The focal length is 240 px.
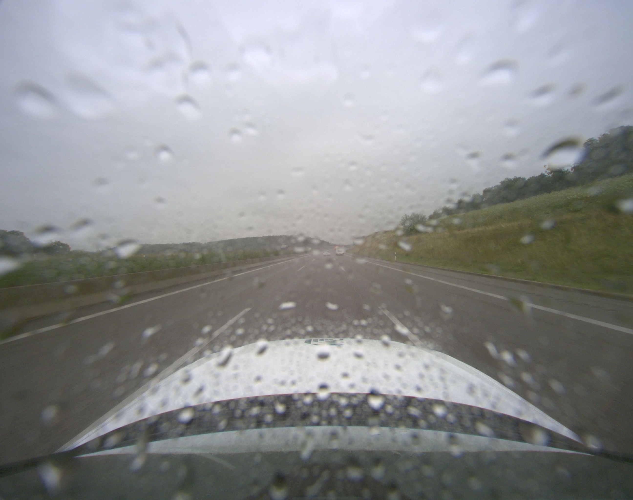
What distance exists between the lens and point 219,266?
15.7 meters

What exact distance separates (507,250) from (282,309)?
1775 centimetres

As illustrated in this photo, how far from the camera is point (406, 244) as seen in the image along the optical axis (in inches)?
1661

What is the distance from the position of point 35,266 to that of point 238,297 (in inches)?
205

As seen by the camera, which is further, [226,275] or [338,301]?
[226,275]

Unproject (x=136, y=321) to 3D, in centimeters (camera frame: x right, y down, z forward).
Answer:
(-406, 159, 522)

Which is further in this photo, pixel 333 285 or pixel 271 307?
pixel 333 285

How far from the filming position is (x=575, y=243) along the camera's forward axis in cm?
1271

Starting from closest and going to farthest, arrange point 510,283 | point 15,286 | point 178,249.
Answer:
point 15,286, point 510,283, point 178,249

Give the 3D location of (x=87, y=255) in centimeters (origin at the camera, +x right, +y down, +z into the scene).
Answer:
(-776, 24, 786)

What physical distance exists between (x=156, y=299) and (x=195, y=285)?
3007 millimetres

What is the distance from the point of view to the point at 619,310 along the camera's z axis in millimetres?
5368

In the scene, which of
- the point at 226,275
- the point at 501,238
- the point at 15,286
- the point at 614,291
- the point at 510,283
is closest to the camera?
the point at 15,286

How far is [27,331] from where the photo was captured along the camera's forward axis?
185 inches

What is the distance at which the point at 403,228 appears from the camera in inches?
2116

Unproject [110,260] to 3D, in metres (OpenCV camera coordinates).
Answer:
(-7.32, 0.40, 8.23)

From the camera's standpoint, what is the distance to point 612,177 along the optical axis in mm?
24837

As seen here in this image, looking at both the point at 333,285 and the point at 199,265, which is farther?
the point at 199,265

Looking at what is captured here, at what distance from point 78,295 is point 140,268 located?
12.0 feet

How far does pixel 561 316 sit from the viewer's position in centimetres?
515

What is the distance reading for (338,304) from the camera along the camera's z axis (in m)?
6.47

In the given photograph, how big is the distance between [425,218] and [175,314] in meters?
54.8

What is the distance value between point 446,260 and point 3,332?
25.7 m
